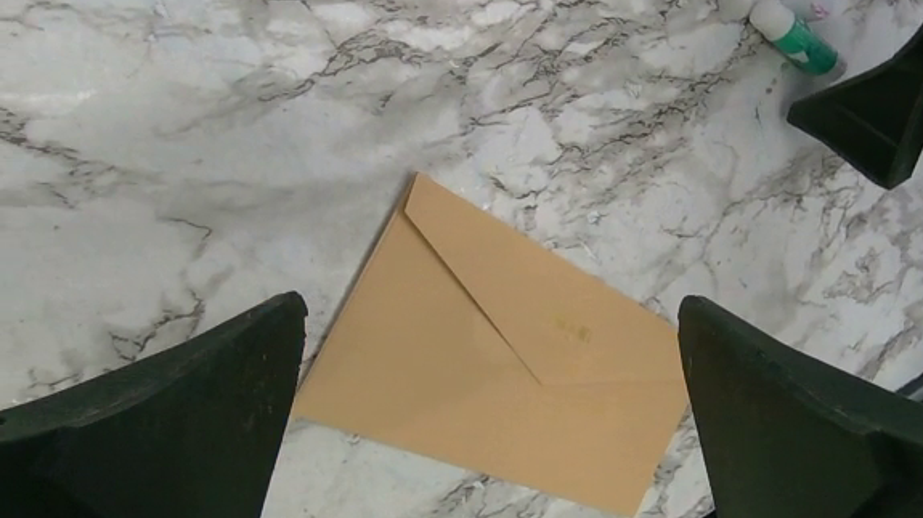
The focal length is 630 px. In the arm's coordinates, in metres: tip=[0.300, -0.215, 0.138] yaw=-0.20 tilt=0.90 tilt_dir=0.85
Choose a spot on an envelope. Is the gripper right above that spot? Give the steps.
Envelope: at (479, 355)
Spot straight below the gripper: (338, 246)
Offset right in the image ≈ 0.065 m
Offset up in the image ≈ -0.057 m
Image right, in the arm's axes = (cos(yaw), sin(yaw)) = (cos(-0.20), sin(-0.20)) = (0.980, -0.199)
Image up, in the arm's axes = (-sin(yaw), cos(yaw)) = (0.199, 0.980)
Move = offset right × image right + offset up × image up = 0.065 × (0.980, -0.199) + (-0.057) × (0.199, 0.980) = (0.052, -0.069) m
New position = tip + move = (0.300, -0.215) + (0.052, -0.069) = (0.352, -0.284) m
Distance to move = √(0.052² + (-0.069)²) = 0.086 m
Lined up (within 0.02 m)? 0.086 ≥ 0.02, so no
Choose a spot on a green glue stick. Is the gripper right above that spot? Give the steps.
Green glue stick: at (772, 18)
Spot straight below the gripper: (338, 246)
Offset right in the image ≈ 0.246 m
Offset up in the image ≈ 0.112 m
Image right, in the arm's axes = (cos(yaw), sin(yaw)) = (cos(-0.20), sin(-0.20)) = (0.980, -0.199)
Image up, in the arm's axes = (-sin(yaw), cos(yaw)) = (0.199, 0.980)
Move = offset right × image right + offset up × image up = 0.246 × (0.980, -0.199) + 0.112 × (0.199, 0.980) = (0.263, 0.061) m
New position = tip + move = (0.300, -0.215) + (0.263, 0.061) = (0.563, -0.154) m
Distance to move = √(0.263² + 0.061²) = 0.270 m
Lined up (within 0.02 m)? 0.270 ≥ 0.02, so no
